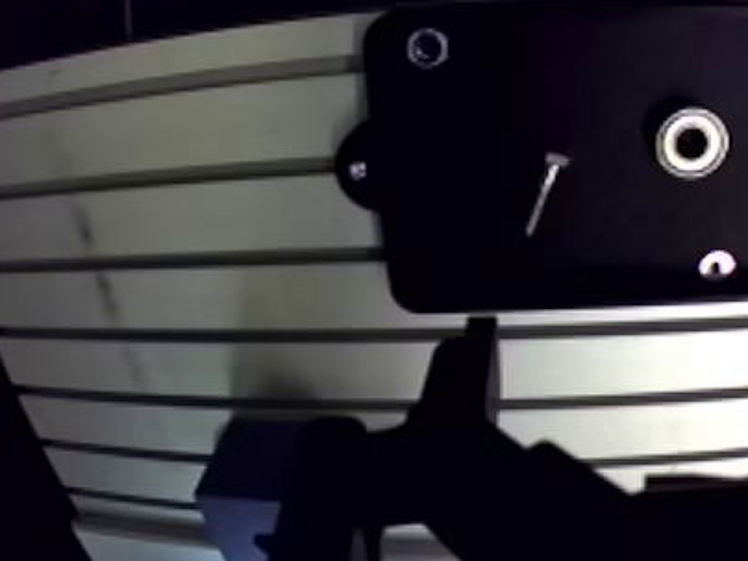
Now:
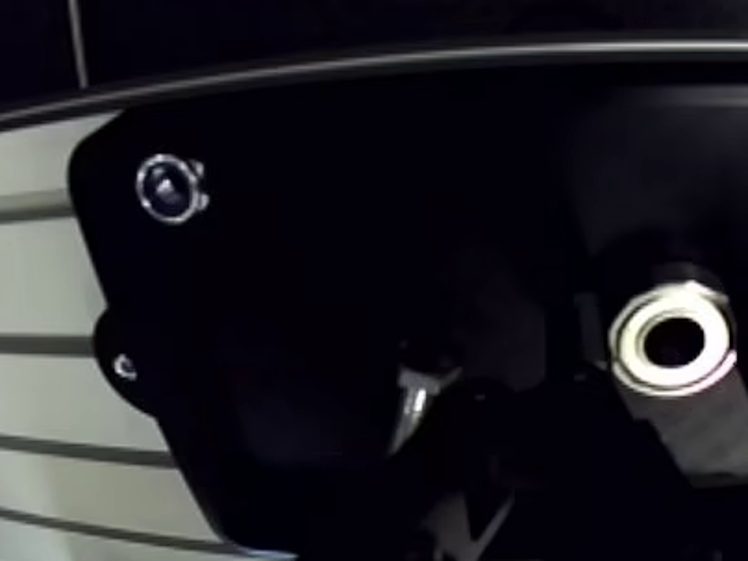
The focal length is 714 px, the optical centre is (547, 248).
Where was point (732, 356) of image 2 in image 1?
[723, 154]
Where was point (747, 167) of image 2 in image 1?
[723, 52]
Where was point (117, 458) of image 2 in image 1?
[315, 257]
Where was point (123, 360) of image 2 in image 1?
[359, 165]
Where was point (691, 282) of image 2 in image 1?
[699, 108]
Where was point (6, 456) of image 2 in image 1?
[210, 271]
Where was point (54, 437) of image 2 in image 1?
[266, 245]
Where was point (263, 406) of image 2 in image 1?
[451, 190]
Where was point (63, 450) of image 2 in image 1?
[269, 257]
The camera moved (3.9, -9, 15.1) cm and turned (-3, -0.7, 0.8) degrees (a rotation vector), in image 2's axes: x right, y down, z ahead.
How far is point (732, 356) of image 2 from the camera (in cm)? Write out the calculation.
Same point in image 1: (723, 154)
Lens distortion: small
With the camera's turn undone = (723, 154) rotated by (3, 0.7, -0.8) degrees = (732, 113)
Shift in y = 113 − 356 = -243 px
Pixels from centre = 113 − 248 = -135 px
Depth = (focal length × move down − pixels from centre × move ahead) / shift = (714 × (-9) − (-135) × 15.1) / (-243) = (-6426 − (-2038.5)) / (-243) = -4387.5 / (-243) = 18.1 cm
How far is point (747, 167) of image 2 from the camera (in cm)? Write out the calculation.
Same point in image 1: (723, 52)
Lens distortion: too large to triangulate
Estimated depth ≈ 15.7 cm
